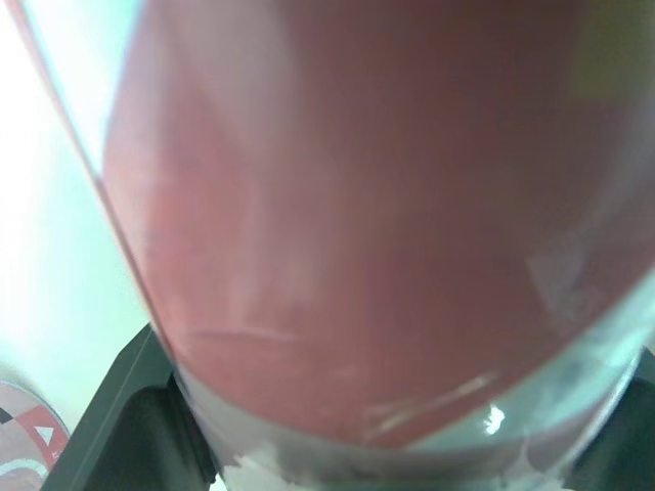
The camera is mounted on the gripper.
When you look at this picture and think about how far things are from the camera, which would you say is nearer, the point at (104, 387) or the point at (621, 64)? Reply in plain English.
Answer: Comparing the point at (104, 387) and the point at (621, 64), the smaller distance from the camera belongs to the point at (104, 387).
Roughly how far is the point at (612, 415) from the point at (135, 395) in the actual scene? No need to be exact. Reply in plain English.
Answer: distance from the point at (612, 415) to the point at (135, 395) is roughly 7 cm
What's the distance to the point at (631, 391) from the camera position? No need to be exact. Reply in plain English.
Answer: The scene depth at the point at (631, 391) is 6 cm.
